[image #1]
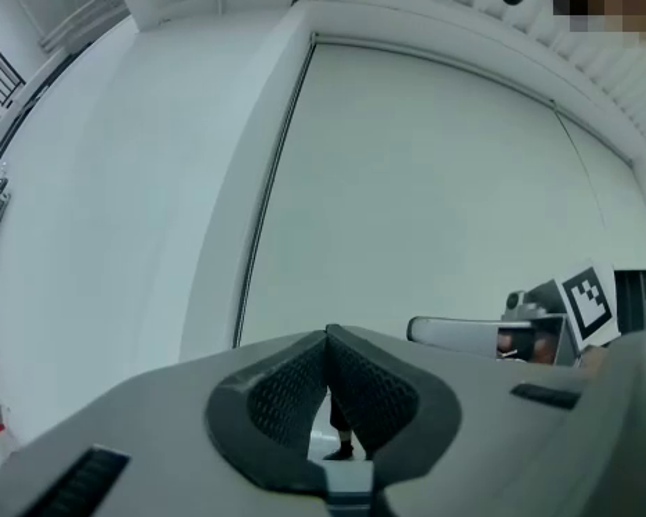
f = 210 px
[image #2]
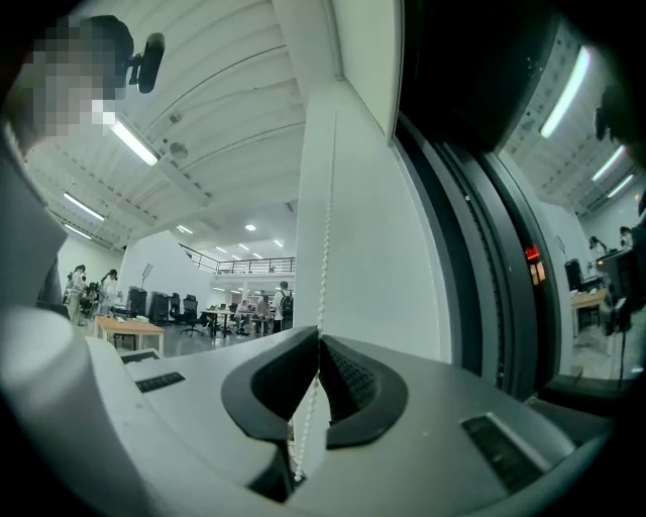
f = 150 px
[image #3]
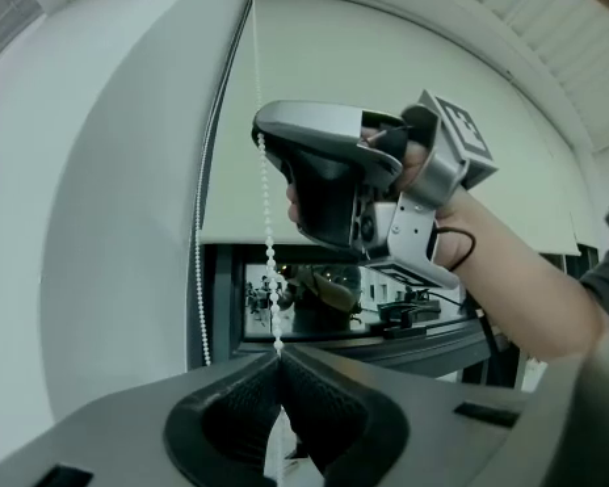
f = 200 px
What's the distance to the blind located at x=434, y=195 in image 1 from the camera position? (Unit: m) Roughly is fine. 0.56 meters or so.
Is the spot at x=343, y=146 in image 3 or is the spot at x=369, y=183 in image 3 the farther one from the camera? The spot at x=369, y=183 in image 3 is more distant.
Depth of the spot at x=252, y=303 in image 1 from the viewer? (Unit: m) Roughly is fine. The depth is 0.51 meters.
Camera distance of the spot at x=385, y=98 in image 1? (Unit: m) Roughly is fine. Around 0.65 meters.
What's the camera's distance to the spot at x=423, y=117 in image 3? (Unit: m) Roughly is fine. Roughly 0.12 meters.
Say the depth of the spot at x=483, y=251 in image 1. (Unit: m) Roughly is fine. That's 0.52 meters.
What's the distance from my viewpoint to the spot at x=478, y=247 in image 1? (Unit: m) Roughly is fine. Estimated at 0.53 meters.
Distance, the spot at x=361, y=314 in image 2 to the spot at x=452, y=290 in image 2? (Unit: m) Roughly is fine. It's about 0.14 meters.
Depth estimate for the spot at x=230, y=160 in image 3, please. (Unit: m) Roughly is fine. Somewhere near 0.30 meters.
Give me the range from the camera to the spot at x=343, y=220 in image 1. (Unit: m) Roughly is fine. It's about 0.55 meters away.
